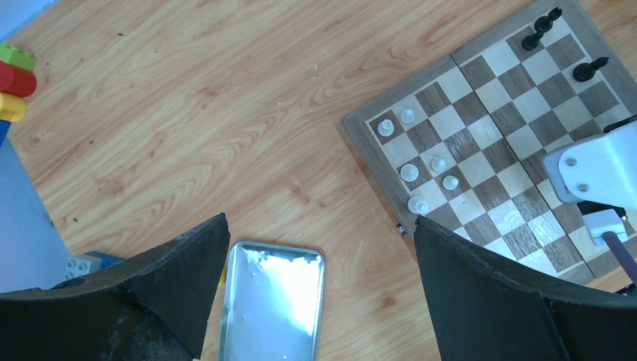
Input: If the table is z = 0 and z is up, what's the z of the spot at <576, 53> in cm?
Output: 2.5
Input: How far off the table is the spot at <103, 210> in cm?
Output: 0.0
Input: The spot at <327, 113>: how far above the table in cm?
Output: 0.0
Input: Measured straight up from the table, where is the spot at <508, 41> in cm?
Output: 2.5
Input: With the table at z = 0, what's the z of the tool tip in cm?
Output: 25.3
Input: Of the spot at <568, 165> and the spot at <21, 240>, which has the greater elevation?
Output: spot at <568, 165>
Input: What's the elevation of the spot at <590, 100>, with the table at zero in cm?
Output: 2.5
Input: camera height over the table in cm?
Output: 40.2
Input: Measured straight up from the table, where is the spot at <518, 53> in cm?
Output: 2.5
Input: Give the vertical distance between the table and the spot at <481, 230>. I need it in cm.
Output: 2.5
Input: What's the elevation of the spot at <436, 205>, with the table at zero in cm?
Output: 2.5
